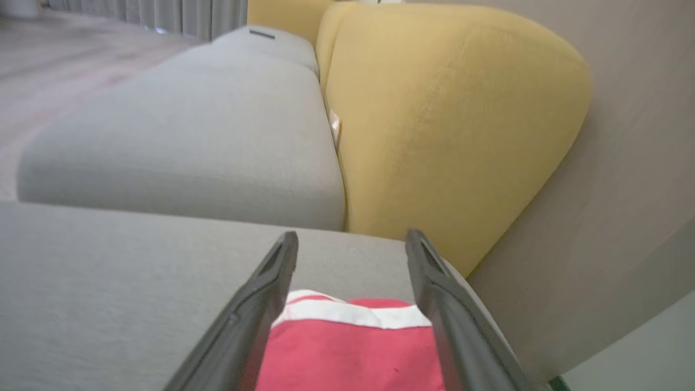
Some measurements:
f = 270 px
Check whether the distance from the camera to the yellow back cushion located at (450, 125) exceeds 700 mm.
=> no
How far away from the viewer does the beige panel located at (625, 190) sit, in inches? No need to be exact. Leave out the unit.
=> 15
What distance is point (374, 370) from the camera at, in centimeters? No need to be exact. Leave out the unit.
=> 20
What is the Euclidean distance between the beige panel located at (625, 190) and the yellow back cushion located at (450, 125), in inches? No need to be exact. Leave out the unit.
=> 11
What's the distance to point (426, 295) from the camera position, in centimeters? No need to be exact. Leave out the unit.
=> 8
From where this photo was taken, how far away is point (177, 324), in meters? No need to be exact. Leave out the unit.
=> 0.21
